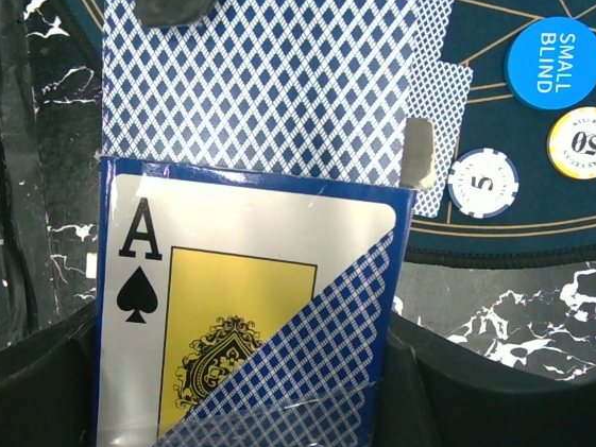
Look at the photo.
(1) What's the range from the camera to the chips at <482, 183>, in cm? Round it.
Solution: 28 cm
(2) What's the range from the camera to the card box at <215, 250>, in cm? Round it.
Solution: 10 cm
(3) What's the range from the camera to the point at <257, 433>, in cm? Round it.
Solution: 10 cm
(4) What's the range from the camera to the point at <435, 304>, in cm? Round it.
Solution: 29 cm
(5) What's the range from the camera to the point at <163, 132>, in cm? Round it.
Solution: 9 cm
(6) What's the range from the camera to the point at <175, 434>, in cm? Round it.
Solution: 10 cm
